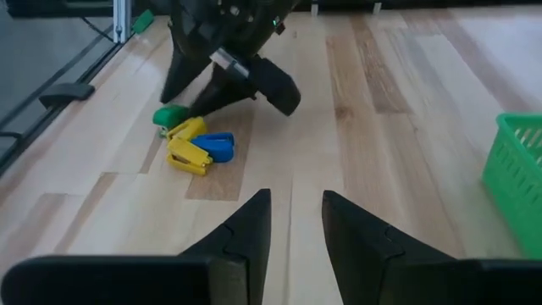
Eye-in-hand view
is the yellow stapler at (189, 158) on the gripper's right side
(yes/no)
no
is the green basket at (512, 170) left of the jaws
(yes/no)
no
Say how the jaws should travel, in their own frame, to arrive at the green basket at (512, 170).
right 15.4 cm; down 2.1 cm; forward 7.6 cm
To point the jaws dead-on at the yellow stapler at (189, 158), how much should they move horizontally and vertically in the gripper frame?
left 8.3 cm; down 3.3 cm
